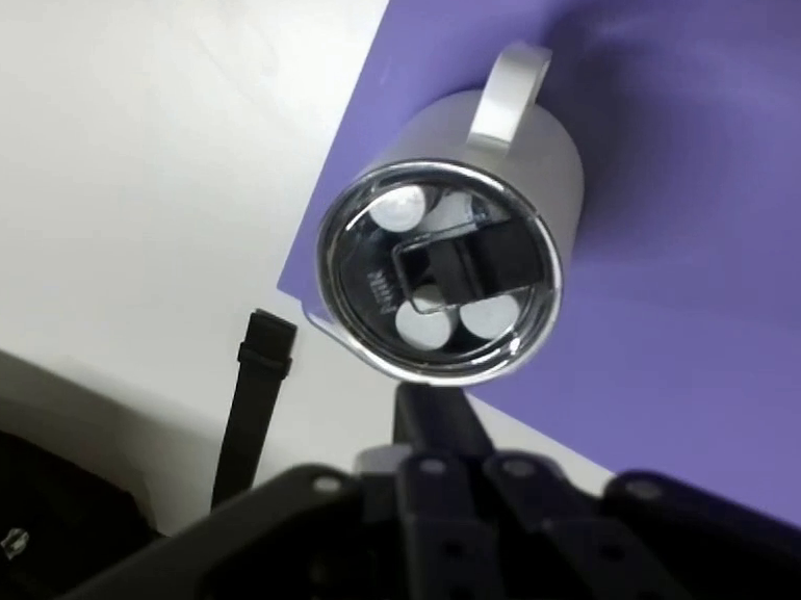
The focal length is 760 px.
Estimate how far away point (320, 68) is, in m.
0.343
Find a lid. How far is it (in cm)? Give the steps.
Position in the image: (438, 269)
Edge pixels: (317, 272), (560, 272)
Apparent span = 560 - 317 = 243 px
Physical span: about 8.4 cm
Distance = focal length * physical span / apparent span = 760 * 8.4 / 243 = 26.3 cm
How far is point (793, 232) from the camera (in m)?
0.305
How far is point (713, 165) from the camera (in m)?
0.304
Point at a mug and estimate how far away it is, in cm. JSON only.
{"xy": [451, 223], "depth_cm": 25.5}
